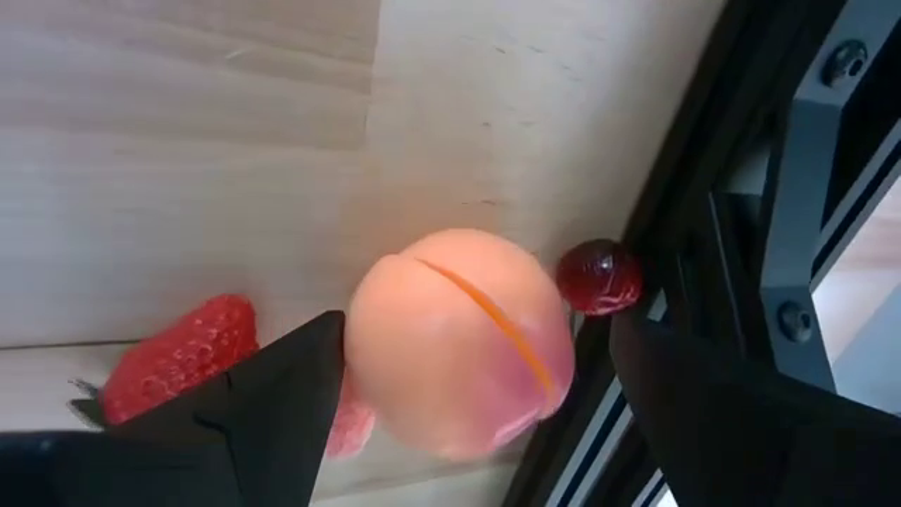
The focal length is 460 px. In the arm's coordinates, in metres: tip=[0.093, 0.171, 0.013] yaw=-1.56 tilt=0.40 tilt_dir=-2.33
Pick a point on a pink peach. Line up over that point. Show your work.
Pink peach: pixel (458, 345)
Going straight down, the gripper lands at: (493, 329)
Offset right in the image ≈ -0.012 m
Offset up in the image ≈ 0.009 m (measured in the arm's xy plane; from this camera angle, the point appears below the landing spot)
Image right, in the arm's axes = (cos(yaw), sin(yaw)) = (cos(-1.56), sin(-1.56)) = (0.011, -1.000)
Image up, in the arm's axes = (-sin(yaw), cos(yaw)) = (1.000, 0.011)
Move = offset right × image right + offset up × image up = -0.012 × (0.011, -1.000) + 0.009 × (1.000, 0.011) = (0.009, 0.012) m
Goal = tip + move = (0.093, 0.171) + (0.009, 0.012) = (0.102, 0.183) m
Length of the move = √(0.009² + 0.012²) = 0.015 m
Lined up already (within 0.02 m)? 0.015 < 0.02, so yes
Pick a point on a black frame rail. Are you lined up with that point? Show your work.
Black frame rail: pixel (789, 211)
Going straight down, the gripper lands at: (493, 329)
Offset right in the image ≈ 0.065 m
Offset up in the image ≈ 0.027 m
Image right, in the arm's axes = (cos(yaw), sin(yaw)) = (cos(-1.56), sin(-1.56)) = (0.011, -1.000)
Image up, in the arm's axes = (-sin(yaw), cos(yaw)) = (1.000, 0.011)
Move = offset right × image right + offset up × image up = 0.065 × (0.011, -1.000) + 0.027 × (1.000, 0.011) = (0.028, -0.065) m
Goal = tip + move = (0.093, 0.171) + (0.028, -0.065) = (0.121, 0.106) m
Length of the move = √(0.028² + (-0.065)²) = 0.071 m
Lined up (within 0.02 m)? 0.071 ≥ 0.02, so no
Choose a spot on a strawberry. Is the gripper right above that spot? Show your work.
Strawberry: pixel (178, 358)
Going straight down, the gripper lands at: (493, 329)
Offset right in the image ≈ -0.068 m
Offset up in the image ≈ 0.004 m
Image right, in the arm's axes = (cos(yaw), sin(yaw)) = (cos(-1.56), sin(-1.56)) = (0.011, -1.000)
Image up, in the arm's axes = (-sin(yaw), cos(yaw)) = (1.000, 0.011)
Move = offset right × image right + offset up × image up = -0.068 × (0.011, -1.000) + 0.004 × (1.000, 0.011) = (0.003, 0.068) m
Goal = tip + move = (0.093, 0.171) + (0.003, 0.068) = (0.096, 0.239) m
Length of the move = √(0.003² + 0.068²) = 0.068 m
Lined up (within 0.02 m)? 0.068 ≥ 0.02, so no
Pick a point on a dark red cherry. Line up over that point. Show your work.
Dark red cherry: pixel (599, 275)
Going straight down, the gripper lands at: (493, 329)
Offset right in the image ≈ 0.036 m
Offset up in the image ≈ 0.000 m
Image right, in the arm's axes = (cos(yaw), sin(yaw)) = (cos(-1.56), sin(-1.56)) = (0.011, -1.000)
Image up, in the arm's axes = (-sin(yaw), cos(yaw)) = (1.000, 0.011)
Move = offset right × image right + offset up × image up = 0.036 × (0.011, -1.000) + 0.000 × (1.000, 0.011) = (0.000, -0.036) m
Goal = tip + move = (0.093, 0.171) + (0.000, -0.036) = (0.093, 0.135) m
Length of the move = √(0.000² + (-0.036)²) = 0.036 m
Lined up already (within 0.02 m)? 0.036 ≥ 0.02, so no
